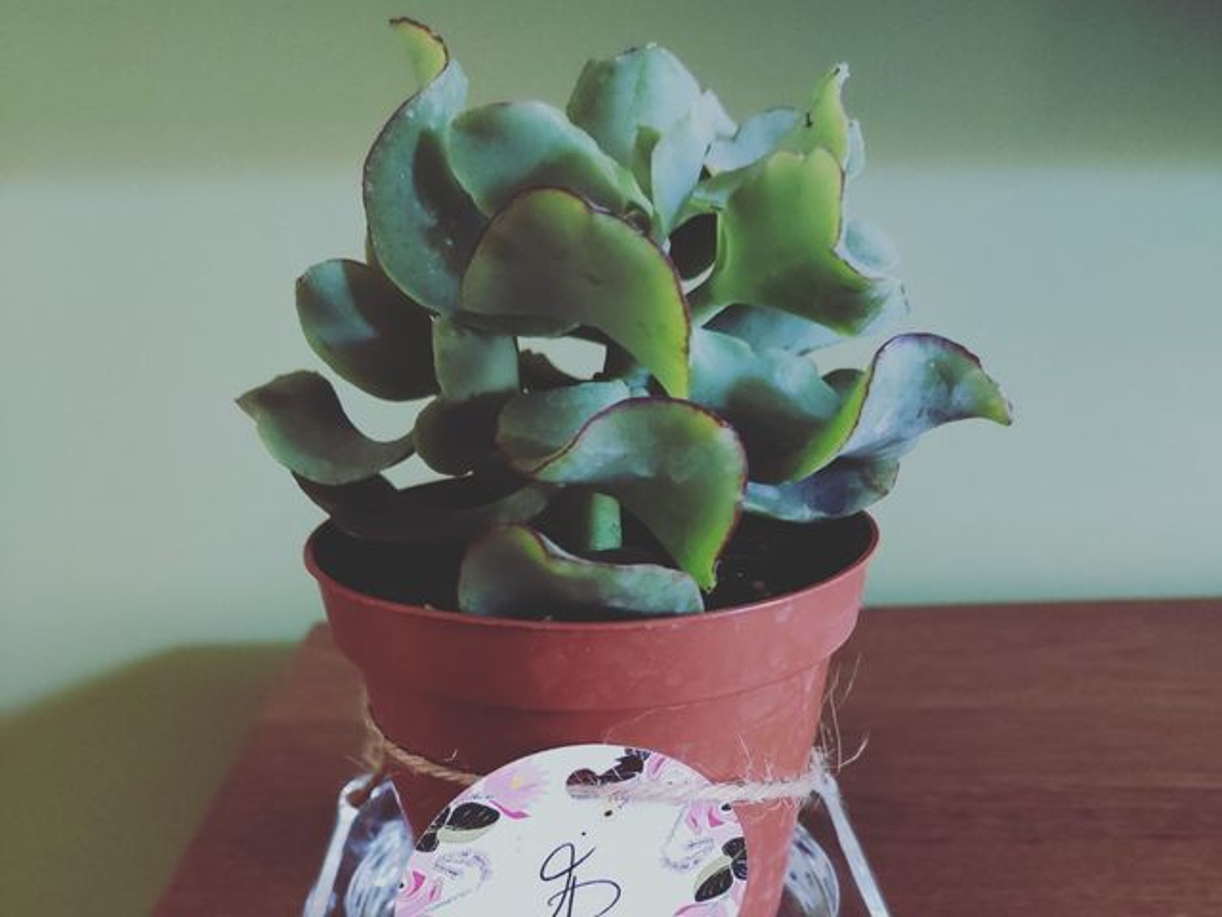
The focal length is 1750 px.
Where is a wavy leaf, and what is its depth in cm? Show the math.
Pixel: (421, 184)
Edges: (417, 23), (421, 302)
Apparent size = sqrt((421 - 417)**2 + (302 - 23)**2) = 279 px
Physical size ~ 4.9 cm
Distance from the camera = focal length * physical size / apparent size = 1750 * 4.9 / 279 = 30.7 cm
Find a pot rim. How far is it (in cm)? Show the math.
Pixel: (585, 627)
Edges: (333, 593), (865, 564)
Apparent size = sqrt((865 - 333)**2 + (593 - 564)**2) = 533 px
Physical size ~ 9.2 cm
Distance from the camera = focal length * physical size / apparent size = 1750 * 9.2 / 533 = 30.2 cm
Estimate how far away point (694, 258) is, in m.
0.339
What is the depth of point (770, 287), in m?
0.309
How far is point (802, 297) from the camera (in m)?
0.310
